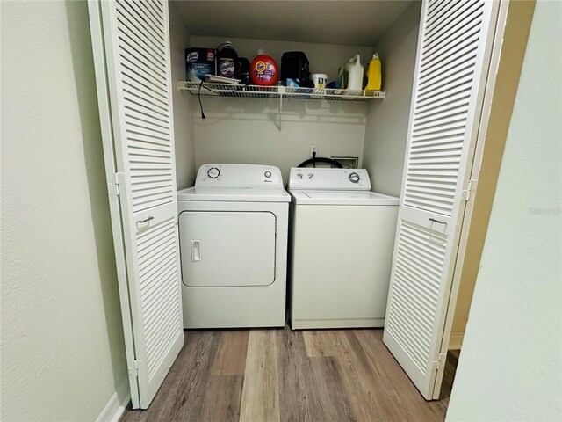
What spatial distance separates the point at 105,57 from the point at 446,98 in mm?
1516

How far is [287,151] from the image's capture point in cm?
246

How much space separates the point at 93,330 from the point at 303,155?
211cm

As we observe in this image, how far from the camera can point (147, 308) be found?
3.91ft

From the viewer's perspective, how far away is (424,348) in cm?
129

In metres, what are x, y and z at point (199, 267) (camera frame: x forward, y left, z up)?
(1.69, 0.58, -0.41)

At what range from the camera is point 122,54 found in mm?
957

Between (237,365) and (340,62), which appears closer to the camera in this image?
(237,365)

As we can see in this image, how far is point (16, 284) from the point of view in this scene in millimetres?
694

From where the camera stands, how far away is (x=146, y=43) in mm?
1126

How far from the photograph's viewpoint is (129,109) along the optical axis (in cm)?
102

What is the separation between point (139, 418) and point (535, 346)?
161cm

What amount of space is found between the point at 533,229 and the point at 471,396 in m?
0.35

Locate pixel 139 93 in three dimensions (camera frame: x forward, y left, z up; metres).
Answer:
(1.08, 0.65, 0.54)

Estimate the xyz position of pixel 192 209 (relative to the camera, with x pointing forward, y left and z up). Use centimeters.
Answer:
(161, 60, 1)

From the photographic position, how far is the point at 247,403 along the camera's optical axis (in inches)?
50.3

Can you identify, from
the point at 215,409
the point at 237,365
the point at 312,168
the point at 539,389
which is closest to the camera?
the point at 539,389

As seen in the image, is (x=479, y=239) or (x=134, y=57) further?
(x=479, y=239)

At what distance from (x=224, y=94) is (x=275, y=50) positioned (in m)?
0.67

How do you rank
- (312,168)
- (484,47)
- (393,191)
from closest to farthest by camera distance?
(484,47) → (393,191) → (312,168)

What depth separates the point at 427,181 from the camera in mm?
1295

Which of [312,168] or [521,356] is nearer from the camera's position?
[521,356]

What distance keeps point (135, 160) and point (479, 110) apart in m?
1.52
